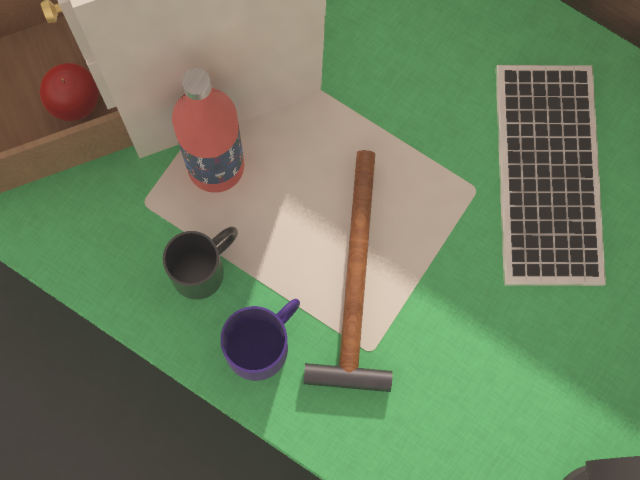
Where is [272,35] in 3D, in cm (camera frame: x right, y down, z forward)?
(-5.4, -23.2, 129.4)

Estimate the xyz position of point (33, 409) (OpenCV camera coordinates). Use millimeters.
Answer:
(-526, 311, 2095)

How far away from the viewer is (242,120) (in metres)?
1.52

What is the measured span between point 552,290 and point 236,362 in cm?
41.9

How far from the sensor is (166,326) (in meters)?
1.46

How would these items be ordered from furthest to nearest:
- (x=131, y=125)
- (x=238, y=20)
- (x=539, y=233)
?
(x=539, y=233)
(x=131, y=125)
(x=238, y=20)

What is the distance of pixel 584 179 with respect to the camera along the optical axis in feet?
4.92

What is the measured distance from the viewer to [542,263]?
147.5 centimetres

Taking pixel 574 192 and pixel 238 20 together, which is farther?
pixel 574 192

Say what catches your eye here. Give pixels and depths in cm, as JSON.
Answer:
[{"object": "mug", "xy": [257, 340], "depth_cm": 145.4}, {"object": "bottle", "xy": [208, 134], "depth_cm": 130.3}]

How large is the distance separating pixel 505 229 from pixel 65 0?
2.186 feet

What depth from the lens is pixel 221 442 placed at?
6.851 feet

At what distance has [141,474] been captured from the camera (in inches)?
81.58

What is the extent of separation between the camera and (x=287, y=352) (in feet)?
4.74

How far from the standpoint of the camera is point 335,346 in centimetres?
145.9

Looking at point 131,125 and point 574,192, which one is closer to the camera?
point 131,125

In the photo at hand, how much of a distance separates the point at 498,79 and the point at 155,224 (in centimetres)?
49.7

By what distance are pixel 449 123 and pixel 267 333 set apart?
0.37 metres
